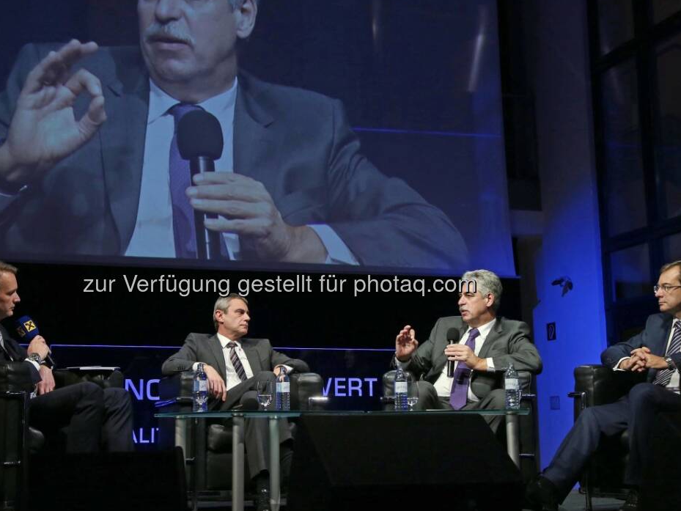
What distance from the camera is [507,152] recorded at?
852 cm

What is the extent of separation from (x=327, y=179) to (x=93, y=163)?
1634 millimetres

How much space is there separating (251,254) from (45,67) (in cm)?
184

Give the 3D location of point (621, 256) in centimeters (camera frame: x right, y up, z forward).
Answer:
(211, -1, 782)

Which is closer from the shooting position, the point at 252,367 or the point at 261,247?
the point at 252,367

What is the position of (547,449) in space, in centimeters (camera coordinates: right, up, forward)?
(169, -158, 849)

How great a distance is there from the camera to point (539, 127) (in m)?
8.56

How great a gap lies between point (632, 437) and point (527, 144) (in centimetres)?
461

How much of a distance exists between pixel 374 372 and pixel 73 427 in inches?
134

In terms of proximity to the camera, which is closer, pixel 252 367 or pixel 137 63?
pixel 252 367

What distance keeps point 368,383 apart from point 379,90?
215 centimetres

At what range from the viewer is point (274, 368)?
497 centimetres

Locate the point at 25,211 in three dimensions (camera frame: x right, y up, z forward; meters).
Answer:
(-2.03, 0.28, 6.51)

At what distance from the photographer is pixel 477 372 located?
15.6 ft

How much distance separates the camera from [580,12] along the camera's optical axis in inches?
323

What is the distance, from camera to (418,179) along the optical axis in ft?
24.7

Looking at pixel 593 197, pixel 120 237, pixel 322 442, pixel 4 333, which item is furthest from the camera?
pixel 593 197

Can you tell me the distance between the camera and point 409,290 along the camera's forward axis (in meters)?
7.65

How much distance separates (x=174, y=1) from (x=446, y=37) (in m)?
2.14

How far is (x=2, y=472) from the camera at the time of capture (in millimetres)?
3855

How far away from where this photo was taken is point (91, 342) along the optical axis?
6998 mm

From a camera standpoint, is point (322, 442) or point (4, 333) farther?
point (4, 333)

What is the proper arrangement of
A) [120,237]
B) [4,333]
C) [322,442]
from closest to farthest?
1. [322,442]
2. [4,333]
3. [120,237]
